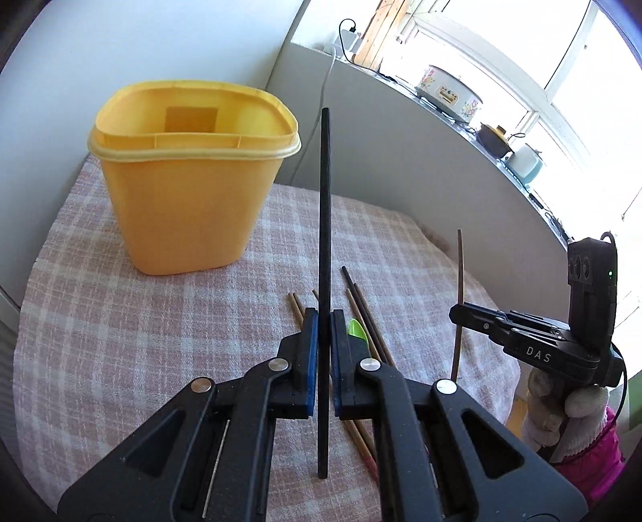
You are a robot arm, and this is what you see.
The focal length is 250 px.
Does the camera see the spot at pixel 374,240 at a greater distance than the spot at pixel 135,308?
Yes.
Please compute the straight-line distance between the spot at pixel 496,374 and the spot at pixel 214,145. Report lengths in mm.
336 mm.
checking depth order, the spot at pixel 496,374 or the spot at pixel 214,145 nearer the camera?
The spot at pixel 214,145.
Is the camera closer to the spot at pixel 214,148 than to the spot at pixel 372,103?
Yes.
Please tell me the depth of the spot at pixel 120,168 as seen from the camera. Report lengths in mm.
71 mm.
